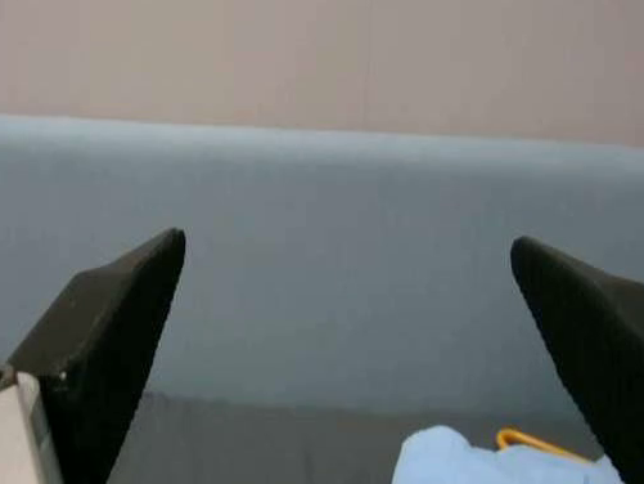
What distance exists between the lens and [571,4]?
31.76 inches

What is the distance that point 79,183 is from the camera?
0.74 metres

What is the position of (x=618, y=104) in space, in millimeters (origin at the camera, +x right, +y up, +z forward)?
(592, 205, 838)

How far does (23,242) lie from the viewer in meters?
0.75

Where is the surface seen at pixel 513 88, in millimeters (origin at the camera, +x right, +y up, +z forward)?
(381, 229, 835)

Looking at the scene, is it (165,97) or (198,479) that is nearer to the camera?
(198,479)

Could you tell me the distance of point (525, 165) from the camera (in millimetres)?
733

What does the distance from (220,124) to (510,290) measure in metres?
0.61

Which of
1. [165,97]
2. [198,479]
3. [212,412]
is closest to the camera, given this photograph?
[198,479]

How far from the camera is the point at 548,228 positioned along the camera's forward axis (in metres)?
0.73

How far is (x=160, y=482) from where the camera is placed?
0.53m

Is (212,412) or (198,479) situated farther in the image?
(212,412)

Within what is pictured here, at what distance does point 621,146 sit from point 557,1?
0.24 m

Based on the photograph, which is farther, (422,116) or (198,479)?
(422,116)

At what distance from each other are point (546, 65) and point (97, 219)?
88.5cm

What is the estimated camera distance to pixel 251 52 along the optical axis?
0.83m

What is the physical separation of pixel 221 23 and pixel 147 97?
190 mm

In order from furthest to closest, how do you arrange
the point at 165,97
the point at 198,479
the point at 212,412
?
1. the point at 165,97
2. the point at 212,412
3. the point at 198,479

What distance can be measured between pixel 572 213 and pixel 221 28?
0.70 metres

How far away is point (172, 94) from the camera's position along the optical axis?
844 mm

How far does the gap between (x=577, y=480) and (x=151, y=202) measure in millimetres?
698

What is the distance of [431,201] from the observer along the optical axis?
2.399 ft

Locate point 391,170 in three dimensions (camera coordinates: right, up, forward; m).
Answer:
(0.121, 0.093, 0.728)
